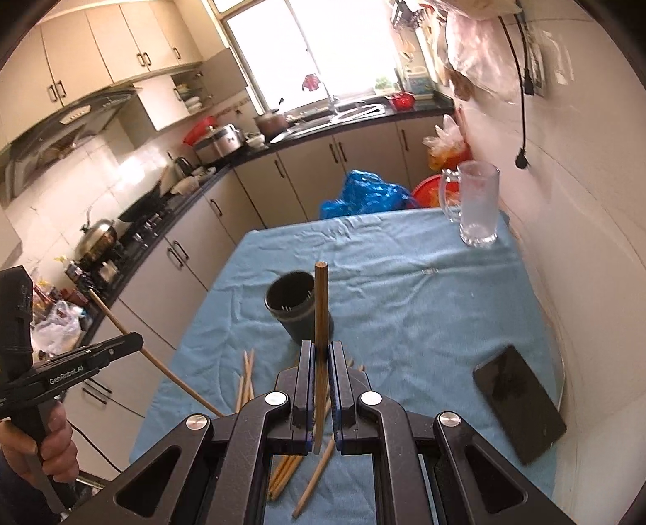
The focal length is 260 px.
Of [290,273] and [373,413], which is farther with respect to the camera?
[290,273]

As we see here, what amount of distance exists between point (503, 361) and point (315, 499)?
305 millimetres

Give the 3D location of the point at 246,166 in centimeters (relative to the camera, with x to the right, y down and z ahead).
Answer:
(-51.1, -65.3, 157.7)

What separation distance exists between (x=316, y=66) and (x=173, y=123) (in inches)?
44.03

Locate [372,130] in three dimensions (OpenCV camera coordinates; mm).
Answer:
(276, -738, 1264)

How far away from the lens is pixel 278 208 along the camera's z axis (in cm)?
178.5

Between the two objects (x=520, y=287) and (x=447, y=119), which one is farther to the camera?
(x=447, y=119)

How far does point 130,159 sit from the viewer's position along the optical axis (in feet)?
4.258

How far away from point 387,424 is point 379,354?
307 mm

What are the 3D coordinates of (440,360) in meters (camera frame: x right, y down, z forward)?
(0.166, 0.133, 0.309)

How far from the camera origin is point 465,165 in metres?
0.395

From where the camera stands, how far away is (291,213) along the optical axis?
179.4 cm

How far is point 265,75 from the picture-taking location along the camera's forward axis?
64.18 inches

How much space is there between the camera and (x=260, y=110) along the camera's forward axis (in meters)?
1.792

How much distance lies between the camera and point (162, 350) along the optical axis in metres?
0.981

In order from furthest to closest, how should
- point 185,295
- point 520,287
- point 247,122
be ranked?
point 247,122 > point 185,295 > point 520,287

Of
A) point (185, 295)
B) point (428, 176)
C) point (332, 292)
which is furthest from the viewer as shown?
point (428, 176)

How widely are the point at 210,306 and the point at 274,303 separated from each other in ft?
0.894

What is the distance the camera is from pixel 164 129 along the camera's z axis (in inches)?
53.36

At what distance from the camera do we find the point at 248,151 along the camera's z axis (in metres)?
1.614

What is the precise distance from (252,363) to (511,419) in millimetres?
410

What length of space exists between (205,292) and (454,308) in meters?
1.289
